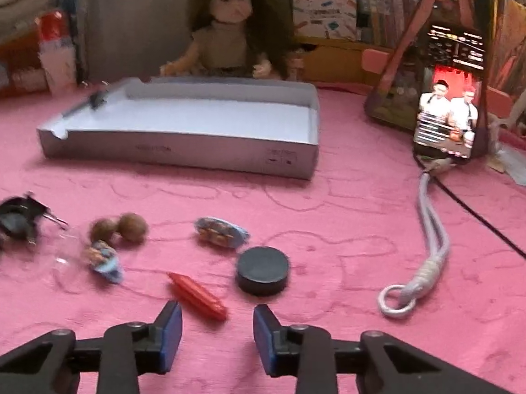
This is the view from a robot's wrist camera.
Q: If the gripper always grabs whichever remaining object is closest to the camera, would it grab the doll at (x=241, y=34) later than the black puck at (x=262, y=272)?
A: Yes
Q: Which wording, closer to or farther from, turns 'the black puck at (x=262, y=272) is ___ the lens than the doll at (x=241, y=34)' into a correct statement?
A: Closer to
Q: To list the doll at (x=241, y=34) after the phone at (x=452, y=53) when naming things across the image from one edge to the other, which edge, right or left, do you begin at?
A: Right
Q: To widen the gap between the black puck at (x=262, y=272) and the phone at (x=452, y=53) by moving only the black puck at (x=262, y=272), should it be shoved right or left in the image?
A: Left
